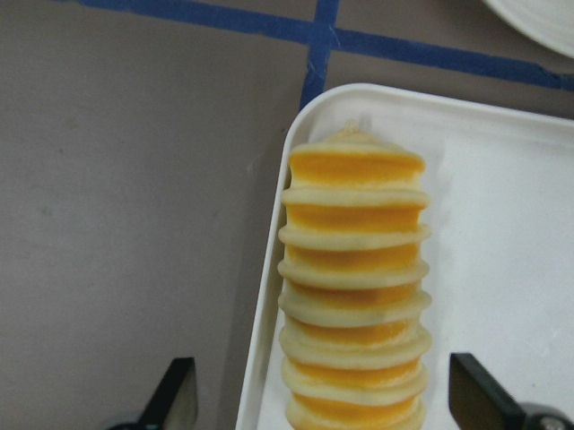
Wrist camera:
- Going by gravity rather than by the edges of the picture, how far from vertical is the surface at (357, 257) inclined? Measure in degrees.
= 83
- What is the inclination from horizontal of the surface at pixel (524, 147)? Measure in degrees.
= 1
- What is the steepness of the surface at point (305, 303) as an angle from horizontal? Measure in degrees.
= 35
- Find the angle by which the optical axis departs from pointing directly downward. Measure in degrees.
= 10
